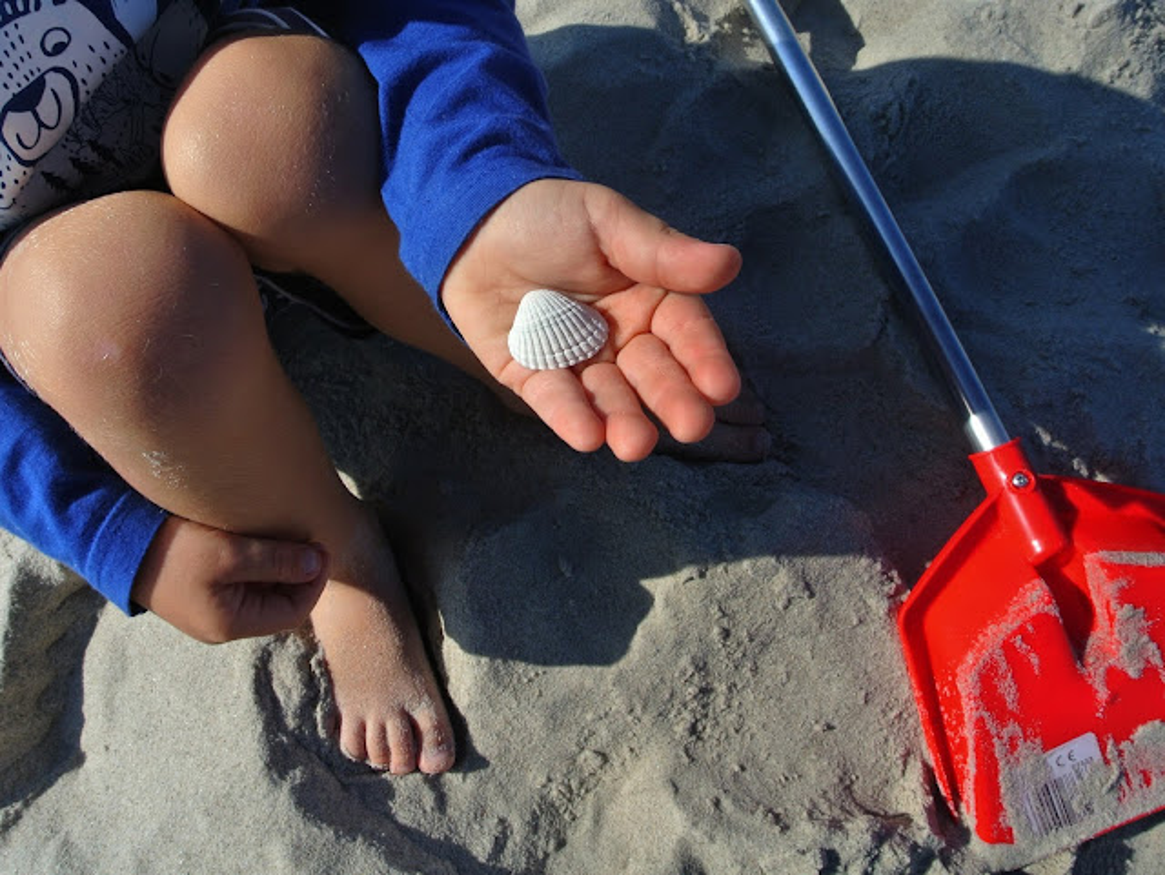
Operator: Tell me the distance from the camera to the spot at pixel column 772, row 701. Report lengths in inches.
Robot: 23.3
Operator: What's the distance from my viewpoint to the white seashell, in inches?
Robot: 21.8
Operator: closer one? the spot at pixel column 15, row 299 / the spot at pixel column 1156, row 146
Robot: spot at pixel column 15, row 299
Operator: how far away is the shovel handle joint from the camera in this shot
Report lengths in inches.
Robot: 23.5
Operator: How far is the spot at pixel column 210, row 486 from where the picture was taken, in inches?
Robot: 22.8
